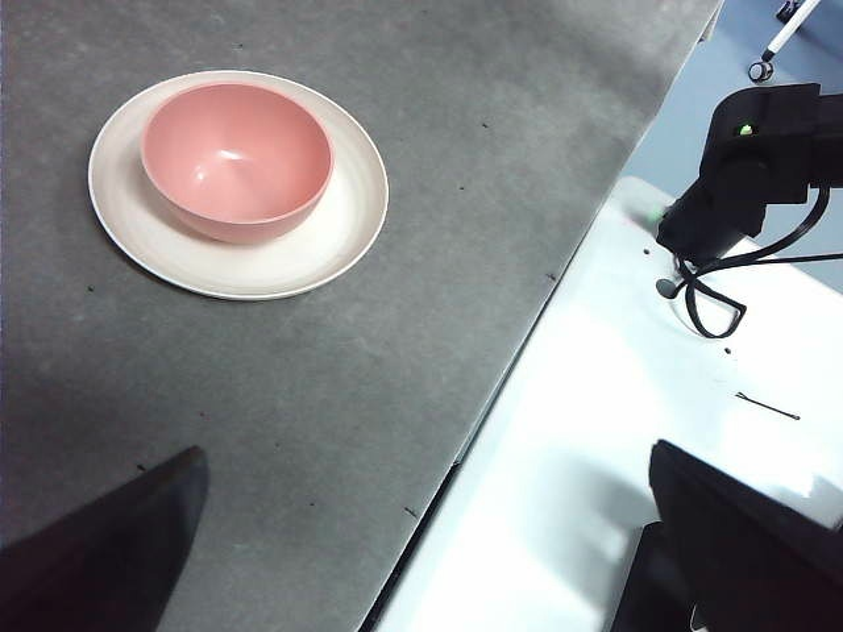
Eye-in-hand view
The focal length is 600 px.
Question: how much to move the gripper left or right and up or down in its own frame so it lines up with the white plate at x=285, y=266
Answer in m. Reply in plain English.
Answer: It's 0.103 m left and 0.042 m down in the gripper's frame.

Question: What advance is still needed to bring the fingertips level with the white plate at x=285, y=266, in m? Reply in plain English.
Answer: Close to 0.298 m.

